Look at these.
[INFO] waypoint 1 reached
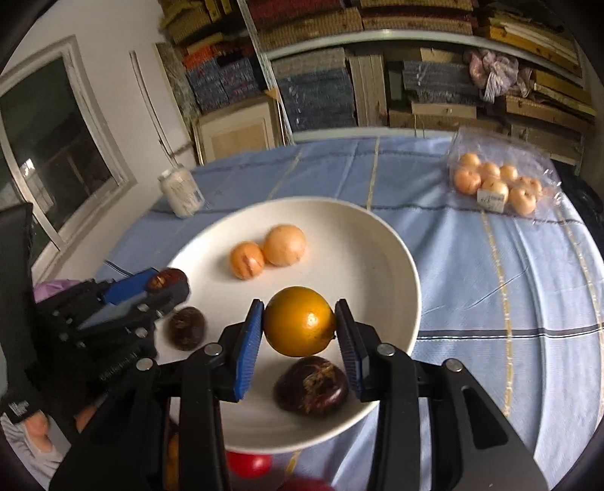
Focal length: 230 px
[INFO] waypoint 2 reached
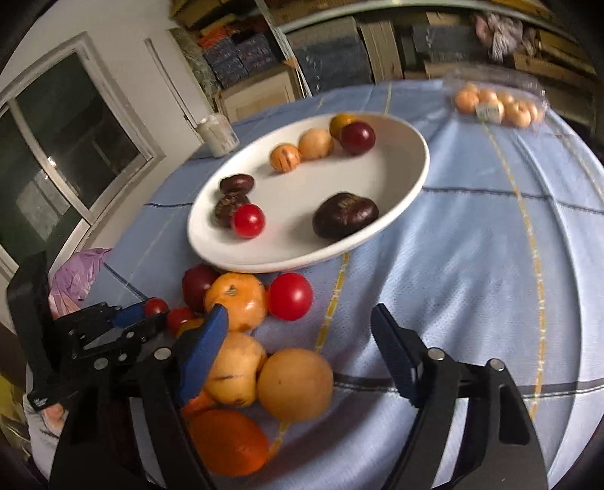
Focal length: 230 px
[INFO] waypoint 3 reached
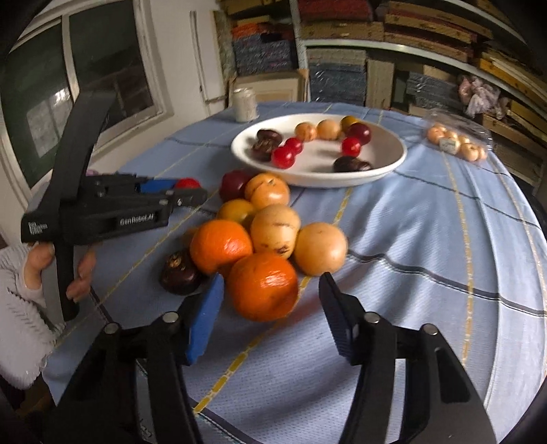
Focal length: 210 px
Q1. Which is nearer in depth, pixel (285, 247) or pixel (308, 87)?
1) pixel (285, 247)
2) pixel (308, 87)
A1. 1

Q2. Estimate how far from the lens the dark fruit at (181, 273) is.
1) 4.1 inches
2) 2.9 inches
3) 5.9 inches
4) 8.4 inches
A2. 3

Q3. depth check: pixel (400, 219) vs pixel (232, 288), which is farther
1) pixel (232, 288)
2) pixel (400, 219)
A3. 2

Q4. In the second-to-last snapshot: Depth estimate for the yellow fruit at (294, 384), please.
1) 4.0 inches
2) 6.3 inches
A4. 1

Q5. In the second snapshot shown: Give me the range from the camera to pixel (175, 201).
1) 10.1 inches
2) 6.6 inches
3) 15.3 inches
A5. 3

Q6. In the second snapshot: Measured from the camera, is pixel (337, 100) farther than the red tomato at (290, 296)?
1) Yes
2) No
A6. 1

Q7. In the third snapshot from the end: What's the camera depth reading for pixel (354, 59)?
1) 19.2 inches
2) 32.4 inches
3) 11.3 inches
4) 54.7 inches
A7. 2

